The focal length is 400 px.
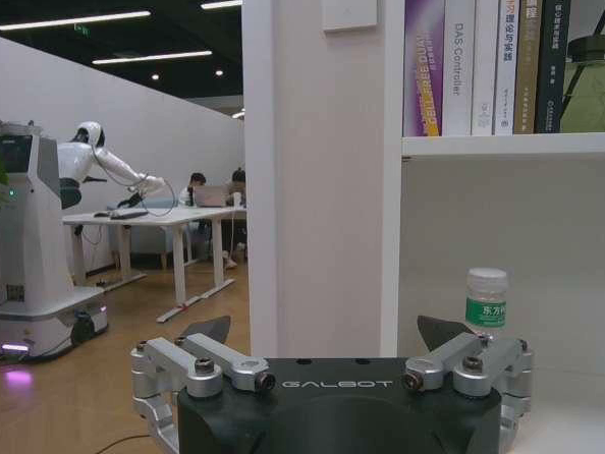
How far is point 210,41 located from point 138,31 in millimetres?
1163

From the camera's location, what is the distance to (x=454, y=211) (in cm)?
62.7

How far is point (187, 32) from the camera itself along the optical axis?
6.22 metres

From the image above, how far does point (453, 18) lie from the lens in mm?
432

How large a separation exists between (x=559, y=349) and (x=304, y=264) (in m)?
0.43

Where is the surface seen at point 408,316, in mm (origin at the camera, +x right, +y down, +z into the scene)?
(176, 148, 663)

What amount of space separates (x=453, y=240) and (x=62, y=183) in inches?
102.20

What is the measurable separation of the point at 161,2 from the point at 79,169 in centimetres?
416.1

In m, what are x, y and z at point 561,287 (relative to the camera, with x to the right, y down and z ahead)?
(0.396, 0.093, 0.606)

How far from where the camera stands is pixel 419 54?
0.45 m

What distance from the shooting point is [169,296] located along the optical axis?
3468mm

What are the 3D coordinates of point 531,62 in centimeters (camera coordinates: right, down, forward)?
(23.8, -17.1, 41.4)

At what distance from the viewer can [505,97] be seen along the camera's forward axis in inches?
16.69

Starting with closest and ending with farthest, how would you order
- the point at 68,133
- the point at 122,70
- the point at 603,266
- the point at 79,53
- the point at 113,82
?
the point at 603,266, the point at 68,133, the point at 113,82, the point at 79,53, the point at 122,70

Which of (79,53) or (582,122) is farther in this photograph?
(79,53)

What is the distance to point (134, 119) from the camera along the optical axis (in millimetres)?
4791

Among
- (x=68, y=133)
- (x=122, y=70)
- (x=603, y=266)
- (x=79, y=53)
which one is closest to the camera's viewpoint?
(x=603, y=266)

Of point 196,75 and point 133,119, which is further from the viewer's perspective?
point 196,75

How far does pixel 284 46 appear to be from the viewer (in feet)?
2.20

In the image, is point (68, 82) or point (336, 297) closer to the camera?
point (336, 297)

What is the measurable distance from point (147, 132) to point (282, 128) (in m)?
4.81

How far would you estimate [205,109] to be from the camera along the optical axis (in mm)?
6180

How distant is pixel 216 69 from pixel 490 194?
21.148 feet
